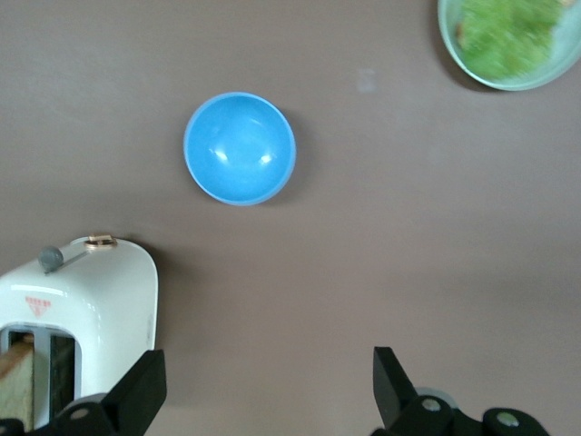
Query: If I want the jaws centered on the blue bowl at pixel (239,138) vertically in the wrist view, how far up or down do I go, in inches? Format: JSON Count down as positive.
Result: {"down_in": -5.8}
Query: How far left/right must the TCP travel to sit in line with the blue bowl at pixel (239,138), in inches? Format: JSON Count right as positive.
Result: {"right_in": -2.5}
